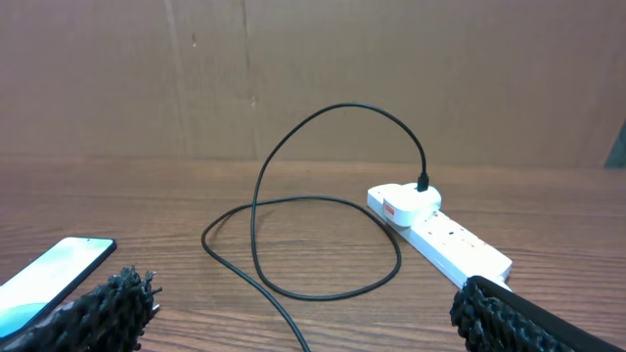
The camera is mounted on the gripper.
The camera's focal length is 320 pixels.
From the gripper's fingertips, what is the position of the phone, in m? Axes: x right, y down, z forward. [-0.287, 0.086, 0.234]
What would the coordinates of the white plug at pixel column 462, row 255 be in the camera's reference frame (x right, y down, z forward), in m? [0.163, 0.086, 0.337]
